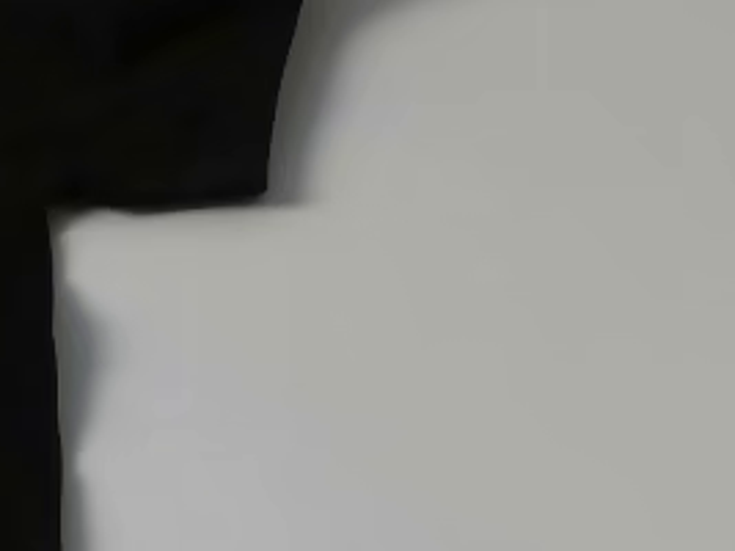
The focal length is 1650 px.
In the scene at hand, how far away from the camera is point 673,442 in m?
0.464

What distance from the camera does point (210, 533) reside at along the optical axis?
1.444 feet

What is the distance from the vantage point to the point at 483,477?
0.454 meters

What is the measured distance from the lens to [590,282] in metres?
0.506

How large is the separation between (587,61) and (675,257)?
0.313ft

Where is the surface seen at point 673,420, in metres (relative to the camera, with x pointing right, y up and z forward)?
(0.086, -0.041, 0.470)

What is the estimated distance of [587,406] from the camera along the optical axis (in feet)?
1.550

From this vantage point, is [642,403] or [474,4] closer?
[642,403]

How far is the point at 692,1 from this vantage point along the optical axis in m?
0.602

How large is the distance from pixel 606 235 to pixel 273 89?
0.122 metres

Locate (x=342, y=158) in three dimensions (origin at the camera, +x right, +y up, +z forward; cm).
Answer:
(-0.8, 3.8, 54.3)

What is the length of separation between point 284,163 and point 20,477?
0.147 m

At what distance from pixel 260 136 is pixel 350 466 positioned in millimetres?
132

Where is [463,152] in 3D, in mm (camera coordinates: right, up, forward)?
(32, 40, 545)

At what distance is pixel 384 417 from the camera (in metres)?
0.468

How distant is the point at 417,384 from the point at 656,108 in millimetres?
146

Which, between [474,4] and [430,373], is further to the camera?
[474,4]

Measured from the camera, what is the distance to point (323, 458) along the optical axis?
0.458m

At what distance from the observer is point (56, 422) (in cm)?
46.2

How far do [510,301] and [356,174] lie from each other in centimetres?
7.2
